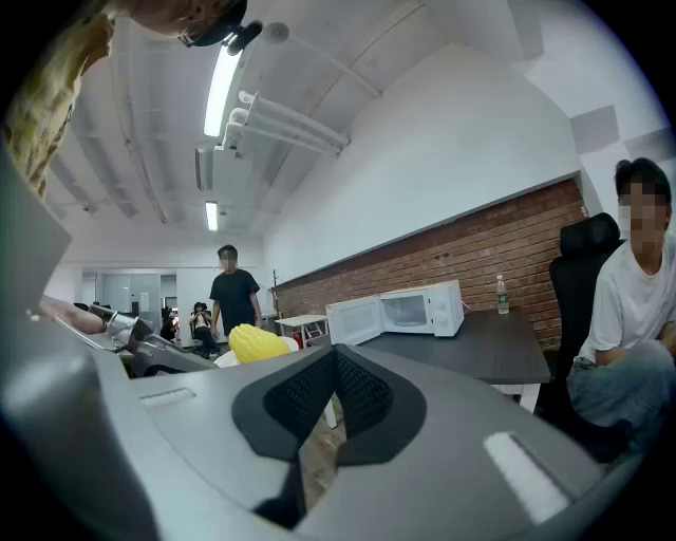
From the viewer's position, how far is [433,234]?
114.9 cm

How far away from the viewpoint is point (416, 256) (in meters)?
1.27

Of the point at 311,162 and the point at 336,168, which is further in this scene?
the point at 311,162

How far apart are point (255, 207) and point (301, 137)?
230.1cm

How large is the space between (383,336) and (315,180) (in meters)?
2.33

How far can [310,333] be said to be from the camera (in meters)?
1.94

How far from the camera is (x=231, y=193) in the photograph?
2095mm

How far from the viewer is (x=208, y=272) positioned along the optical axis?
3.71m

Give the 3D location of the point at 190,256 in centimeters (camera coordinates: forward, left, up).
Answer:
(345.1, 406.9, 31.7)

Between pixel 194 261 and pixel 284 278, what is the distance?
112.21 inches

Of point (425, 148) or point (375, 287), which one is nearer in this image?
point (425, 148)

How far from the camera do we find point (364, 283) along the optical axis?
1.73 metres

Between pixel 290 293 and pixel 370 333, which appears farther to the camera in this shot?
pixel 290 293

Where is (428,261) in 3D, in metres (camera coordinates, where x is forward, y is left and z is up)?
(1.194, -0.725, 0.051)

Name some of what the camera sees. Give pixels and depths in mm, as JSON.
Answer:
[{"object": "corn", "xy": [258, 341], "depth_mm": 192}, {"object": "microwave", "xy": [408, 311], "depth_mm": 1092}]

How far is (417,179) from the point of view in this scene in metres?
1.09

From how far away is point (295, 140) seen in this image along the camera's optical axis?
59.32 inches

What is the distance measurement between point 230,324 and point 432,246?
2038mm
